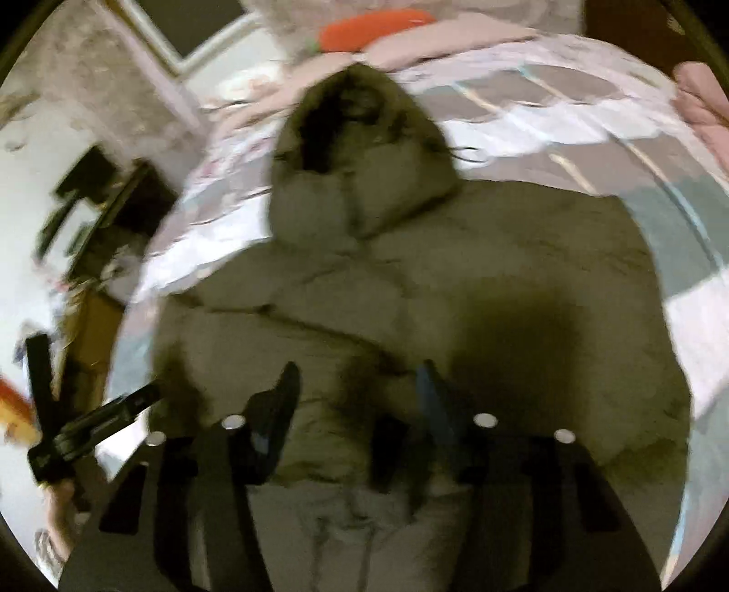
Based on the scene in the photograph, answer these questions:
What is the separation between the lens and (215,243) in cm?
54.9

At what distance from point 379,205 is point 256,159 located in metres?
0.60

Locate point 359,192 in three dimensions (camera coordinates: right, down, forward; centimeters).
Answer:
(-0.1, -11.5, 29.6)

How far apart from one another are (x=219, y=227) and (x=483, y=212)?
55.3 centimetres

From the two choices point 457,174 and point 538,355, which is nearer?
point 538,355

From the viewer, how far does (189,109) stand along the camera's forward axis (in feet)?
3.29

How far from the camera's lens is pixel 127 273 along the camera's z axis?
1.04 m

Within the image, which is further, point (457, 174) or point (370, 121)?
point (370, 121)

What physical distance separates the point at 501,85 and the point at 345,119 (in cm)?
41.8

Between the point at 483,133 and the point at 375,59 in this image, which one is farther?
the point at 375,59

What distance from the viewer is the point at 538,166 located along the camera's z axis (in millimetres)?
322

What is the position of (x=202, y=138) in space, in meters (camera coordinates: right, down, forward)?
(-0.842, -0.846, 1.148)

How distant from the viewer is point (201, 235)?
611 millimetres

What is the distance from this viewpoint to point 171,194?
133.1cm

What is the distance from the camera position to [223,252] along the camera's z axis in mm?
516

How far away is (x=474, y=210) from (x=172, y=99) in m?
1.54

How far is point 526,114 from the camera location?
38.9 centimetres
